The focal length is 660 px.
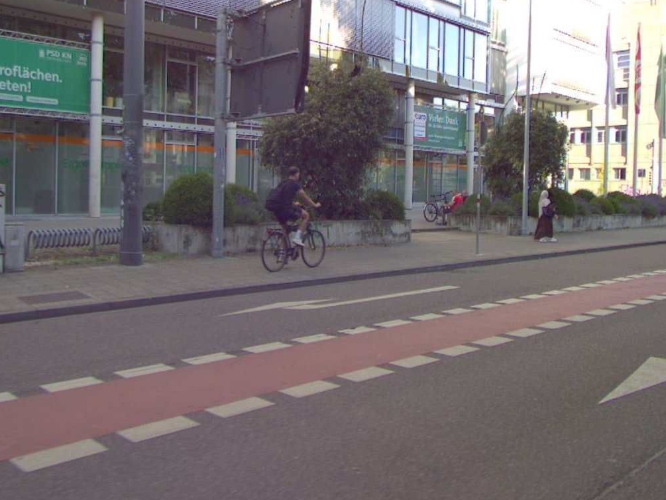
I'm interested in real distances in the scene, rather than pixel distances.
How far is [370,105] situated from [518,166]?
10.6 meters

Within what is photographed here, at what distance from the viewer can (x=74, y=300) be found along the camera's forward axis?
861cm

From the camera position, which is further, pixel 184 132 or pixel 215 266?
pixel 184 132

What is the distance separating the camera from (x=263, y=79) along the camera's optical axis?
12.8 metres

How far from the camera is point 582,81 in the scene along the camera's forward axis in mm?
43270

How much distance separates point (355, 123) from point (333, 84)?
3.48ft

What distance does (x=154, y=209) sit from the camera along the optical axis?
46.8ft

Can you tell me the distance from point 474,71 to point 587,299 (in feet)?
86.7

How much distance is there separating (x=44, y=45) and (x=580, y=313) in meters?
16.7

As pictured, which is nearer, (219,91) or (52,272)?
(52,272)

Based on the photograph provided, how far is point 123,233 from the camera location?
11571 mm

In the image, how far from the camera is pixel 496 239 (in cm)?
1994

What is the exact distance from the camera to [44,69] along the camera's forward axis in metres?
18.7

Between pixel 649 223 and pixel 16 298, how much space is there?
28406mm

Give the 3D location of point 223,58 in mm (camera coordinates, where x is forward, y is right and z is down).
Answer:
(12866, -2195, -3701)

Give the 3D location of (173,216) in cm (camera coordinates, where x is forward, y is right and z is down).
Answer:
(1331, -330, -66)

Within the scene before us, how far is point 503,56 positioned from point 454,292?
32.8 meters

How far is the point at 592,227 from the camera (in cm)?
2609

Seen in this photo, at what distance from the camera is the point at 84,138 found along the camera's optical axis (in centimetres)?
2100

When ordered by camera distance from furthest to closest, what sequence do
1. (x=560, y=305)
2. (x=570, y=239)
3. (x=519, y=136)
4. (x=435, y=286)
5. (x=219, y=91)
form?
(x=519, y=136) → (x=570, y=239) → (x=219, y=91) → (x=435, y=286) → (x=560, y=305)

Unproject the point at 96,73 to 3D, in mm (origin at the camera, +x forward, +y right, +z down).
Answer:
(19560, -7380, -5290)

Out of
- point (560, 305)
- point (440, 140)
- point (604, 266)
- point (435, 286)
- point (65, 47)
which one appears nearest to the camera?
point (560, 305)

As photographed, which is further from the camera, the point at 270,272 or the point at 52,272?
the point at 270,272
